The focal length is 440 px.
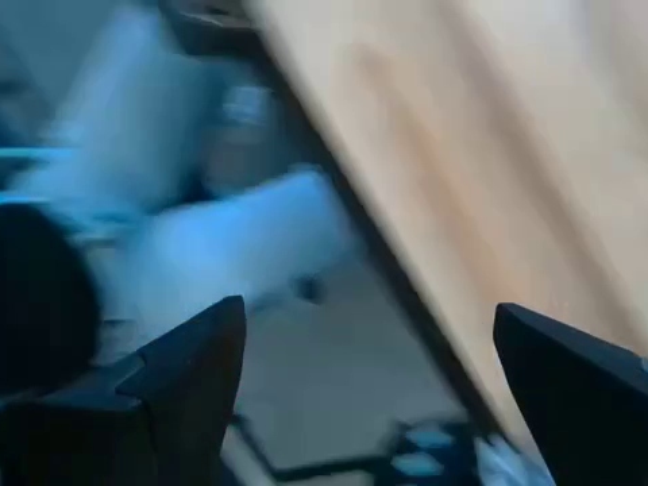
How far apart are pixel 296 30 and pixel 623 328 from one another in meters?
0.24

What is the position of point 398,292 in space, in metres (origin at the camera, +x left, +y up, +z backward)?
(-0.048, -0.031, -0.278)

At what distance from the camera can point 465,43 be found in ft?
0.69

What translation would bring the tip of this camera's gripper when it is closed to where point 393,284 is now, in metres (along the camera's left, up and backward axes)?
(-0.031, -0.007, -0.169)

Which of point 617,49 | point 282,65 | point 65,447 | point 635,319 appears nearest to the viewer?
point 65,447

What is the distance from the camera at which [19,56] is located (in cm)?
129.3

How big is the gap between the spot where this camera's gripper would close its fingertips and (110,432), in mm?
70

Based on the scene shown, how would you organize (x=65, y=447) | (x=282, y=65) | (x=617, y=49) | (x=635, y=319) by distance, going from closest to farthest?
1. (x=65, y=447)
2. (x=617, y=49)
3. (x=635, y=319)
4. (x=282, y=65)

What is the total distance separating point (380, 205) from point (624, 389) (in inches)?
8.00

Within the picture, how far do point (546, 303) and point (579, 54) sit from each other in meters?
0.12

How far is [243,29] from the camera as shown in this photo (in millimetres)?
245

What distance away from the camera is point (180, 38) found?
239 mm

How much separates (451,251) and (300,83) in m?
0.13

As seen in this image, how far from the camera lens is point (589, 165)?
201 millimetres

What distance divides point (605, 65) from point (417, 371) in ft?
3.38

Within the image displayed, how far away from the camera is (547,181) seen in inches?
8.37

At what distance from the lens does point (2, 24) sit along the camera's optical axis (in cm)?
129.3

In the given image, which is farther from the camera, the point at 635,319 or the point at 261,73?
the point at 261,73

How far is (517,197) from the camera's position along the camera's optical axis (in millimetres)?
222

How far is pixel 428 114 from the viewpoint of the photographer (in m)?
0.23

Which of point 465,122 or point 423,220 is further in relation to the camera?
point 423,220

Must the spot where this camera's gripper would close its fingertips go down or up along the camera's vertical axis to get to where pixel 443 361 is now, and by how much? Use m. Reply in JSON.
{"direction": "down", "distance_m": 0.058}

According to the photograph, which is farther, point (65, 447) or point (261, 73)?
point (261, 73)

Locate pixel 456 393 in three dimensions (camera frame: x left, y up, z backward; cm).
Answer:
(-8.7, -9.9, -28.3)

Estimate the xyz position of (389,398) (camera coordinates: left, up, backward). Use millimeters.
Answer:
(-180, -426, -1185)

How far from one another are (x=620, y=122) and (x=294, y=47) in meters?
0.17

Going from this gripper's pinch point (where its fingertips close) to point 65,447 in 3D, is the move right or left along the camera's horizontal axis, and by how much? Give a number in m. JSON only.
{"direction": "left", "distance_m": 0.040}
